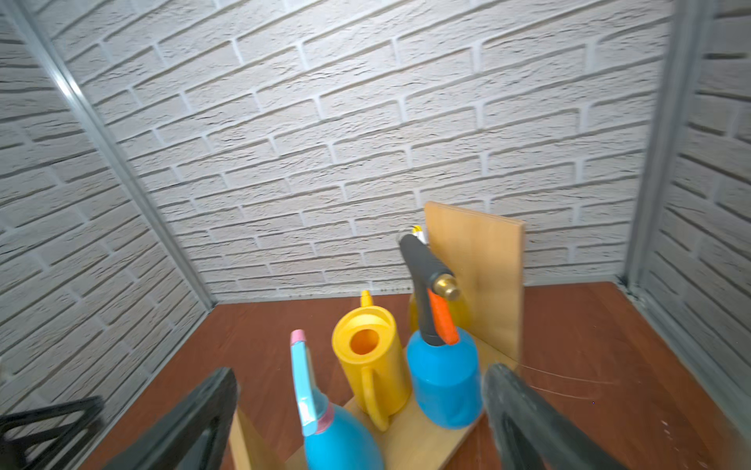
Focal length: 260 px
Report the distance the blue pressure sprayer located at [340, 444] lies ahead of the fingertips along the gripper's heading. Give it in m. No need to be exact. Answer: 0.09
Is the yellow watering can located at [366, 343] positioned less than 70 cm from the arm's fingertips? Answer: yes
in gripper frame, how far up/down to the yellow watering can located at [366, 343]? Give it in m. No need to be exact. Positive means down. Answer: 0.23
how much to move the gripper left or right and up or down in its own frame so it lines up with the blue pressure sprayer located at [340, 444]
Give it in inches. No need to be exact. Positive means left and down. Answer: (1, 9)
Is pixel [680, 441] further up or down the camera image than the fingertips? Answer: down
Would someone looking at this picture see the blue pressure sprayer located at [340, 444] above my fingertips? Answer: no
